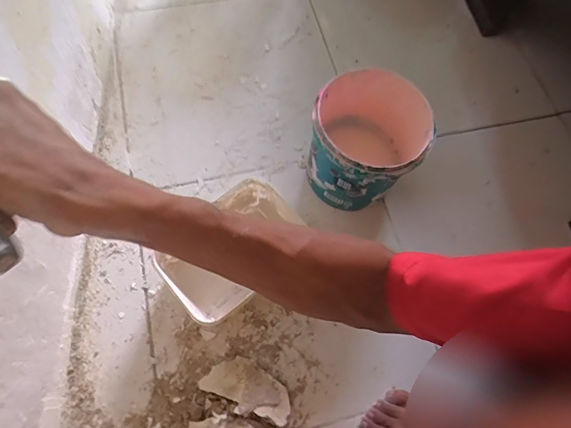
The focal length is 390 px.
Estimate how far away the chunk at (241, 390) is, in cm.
52.2
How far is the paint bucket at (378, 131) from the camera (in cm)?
58.7
